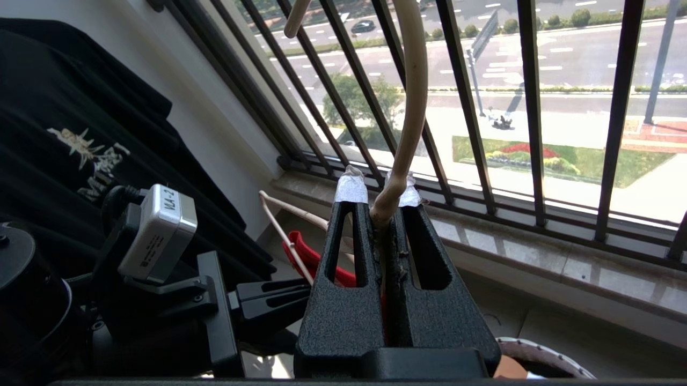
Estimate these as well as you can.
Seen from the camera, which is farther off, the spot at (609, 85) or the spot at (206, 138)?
the spot at (206, 138)
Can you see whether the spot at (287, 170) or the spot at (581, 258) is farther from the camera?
the spot at (287, 170)
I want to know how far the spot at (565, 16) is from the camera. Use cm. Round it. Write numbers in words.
fifty-two centimetres
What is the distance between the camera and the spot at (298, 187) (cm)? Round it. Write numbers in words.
one hundred fifty-three centimetres
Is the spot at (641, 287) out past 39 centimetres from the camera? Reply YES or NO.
YES
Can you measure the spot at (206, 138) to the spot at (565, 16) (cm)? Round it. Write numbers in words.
one hundred fourteen centimetres
